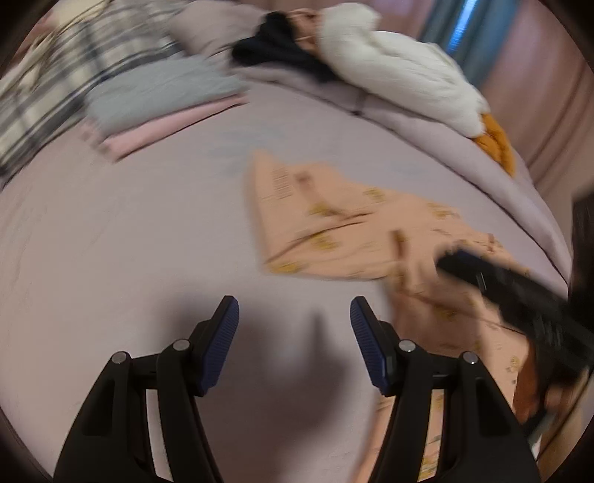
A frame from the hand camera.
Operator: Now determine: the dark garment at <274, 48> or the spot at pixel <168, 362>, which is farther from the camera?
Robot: The dark garment at <274, 48> lies farther out.
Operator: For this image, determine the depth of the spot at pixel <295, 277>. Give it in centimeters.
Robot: I'd say 18.3 centimeters.
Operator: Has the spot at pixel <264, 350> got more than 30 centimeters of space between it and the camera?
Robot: no
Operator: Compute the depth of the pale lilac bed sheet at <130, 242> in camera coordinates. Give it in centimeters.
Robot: It's 16.1 centimeters away.
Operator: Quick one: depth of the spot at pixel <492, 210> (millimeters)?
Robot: The camera is 371 millimeters from the spot at pixel <492, 210>.
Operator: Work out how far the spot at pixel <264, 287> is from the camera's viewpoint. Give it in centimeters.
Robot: I'd say 17.2 centimeters.
